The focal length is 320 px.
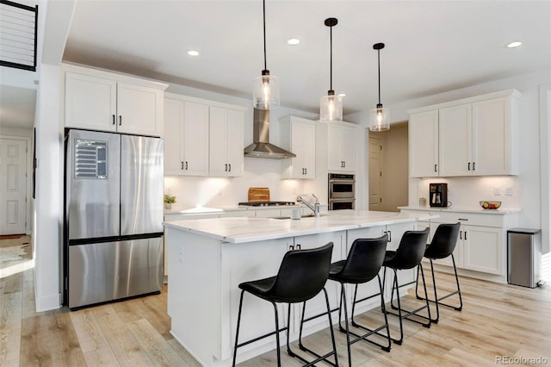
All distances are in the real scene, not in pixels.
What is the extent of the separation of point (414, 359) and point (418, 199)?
144 inches

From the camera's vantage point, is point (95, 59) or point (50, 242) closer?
point (50, 242)

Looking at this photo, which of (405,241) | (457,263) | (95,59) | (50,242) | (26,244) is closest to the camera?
(405,241)

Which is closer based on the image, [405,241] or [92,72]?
[405,241]

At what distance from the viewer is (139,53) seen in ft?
12.1

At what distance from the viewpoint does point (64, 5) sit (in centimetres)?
212

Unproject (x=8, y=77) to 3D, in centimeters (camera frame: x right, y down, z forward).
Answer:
(-322, -127, 385)

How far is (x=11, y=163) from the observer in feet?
24.7

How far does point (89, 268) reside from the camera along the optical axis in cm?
332

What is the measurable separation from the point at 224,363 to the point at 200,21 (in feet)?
9.52

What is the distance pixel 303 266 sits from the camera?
1868mm

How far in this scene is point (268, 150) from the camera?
17.4 ft

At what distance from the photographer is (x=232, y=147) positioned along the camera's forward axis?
16.3ft

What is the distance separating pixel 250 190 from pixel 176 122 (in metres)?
1.80

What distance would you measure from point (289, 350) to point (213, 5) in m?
2.86

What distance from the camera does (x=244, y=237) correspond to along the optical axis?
1937mm

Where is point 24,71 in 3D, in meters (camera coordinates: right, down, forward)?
(-3.13, -1.40, 3.98)

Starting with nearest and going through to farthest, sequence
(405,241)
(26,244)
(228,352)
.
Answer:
(228,352) < (405,241) < (26,244)

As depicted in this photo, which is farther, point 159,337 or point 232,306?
point 159,337

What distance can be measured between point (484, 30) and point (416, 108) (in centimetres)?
243

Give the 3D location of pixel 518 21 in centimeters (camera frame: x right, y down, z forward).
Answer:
(230, -152, 302)

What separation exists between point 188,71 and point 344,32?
7.01 feet

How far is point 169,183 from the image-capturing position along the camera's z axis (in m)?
4.72
